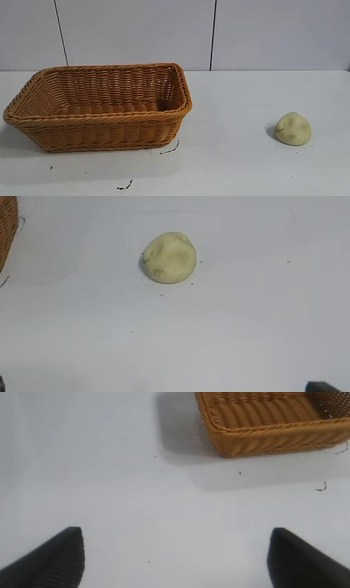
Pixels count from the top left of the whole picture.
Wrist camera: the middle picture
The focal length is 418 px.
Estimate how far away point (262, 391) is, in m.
0.394
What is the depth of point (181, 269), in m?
0.484
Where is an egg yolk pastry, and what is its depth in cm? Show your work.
Position in the image: (168, 257)
Edge pixels: (140, 258), (196, 258)
Span in pixels = 196 − 140 = 56 px
Actual span ≈ 6.7 cm
Distance = focal length × actual span / span in pixels = 418 × 6.7 / 56 = 50.0 cm
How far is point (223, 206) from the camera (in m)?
0.582
